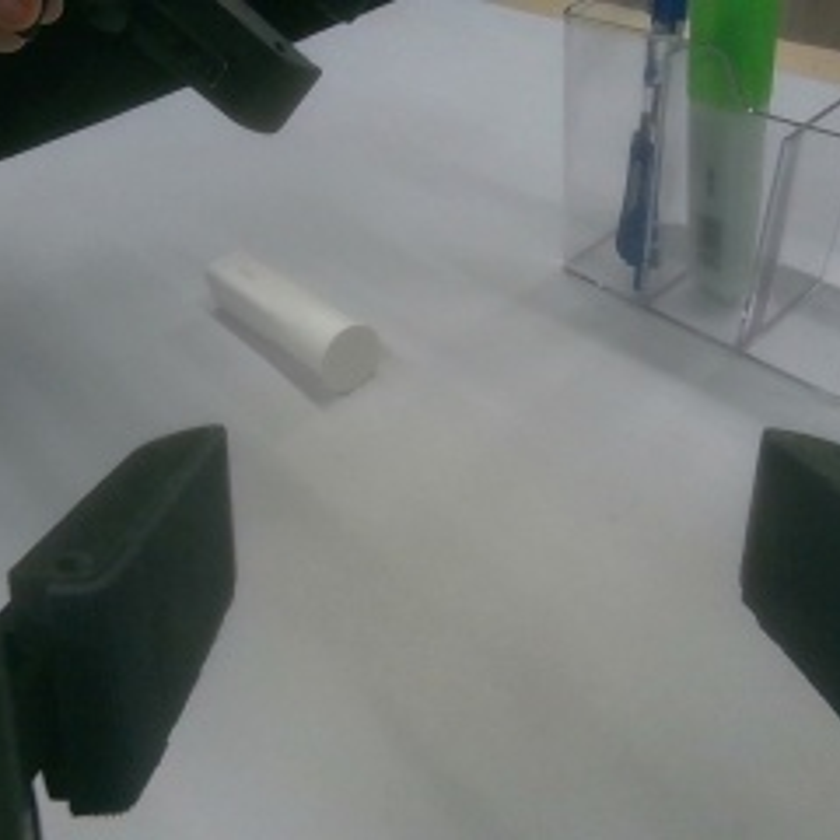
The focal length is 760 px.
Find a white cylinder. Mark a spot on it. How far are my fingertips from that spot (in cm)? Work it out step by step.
Where the fingertips would meet: pixel (479, 464), depth ~ 11.2 cm
White cylinder: pixel (281, 313), depth ~ 28.2 cm
Forward = object depth - fingertip depth = 28.2 - 11.2 = 17.0 cm
Right of the fingertips ~ -6.0 cm
Down from the fingertips ~ -4.6 cm
Straight-line distance = sqrt(forward**2 + right**2 + down**2) = sqrt(17.0**2 + (-6.0)**2 + (-4.6)**2) = 18.6 cm
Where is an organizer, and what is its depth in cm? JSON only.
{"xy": [792, 246], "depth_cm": 22.8}
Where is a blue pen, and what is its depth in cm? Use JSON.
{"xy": [652, 106], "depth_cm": 23.8}
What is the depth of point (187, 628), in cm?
8.1
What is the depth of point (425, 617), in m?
0.210
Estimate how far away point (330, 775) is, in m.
0.183
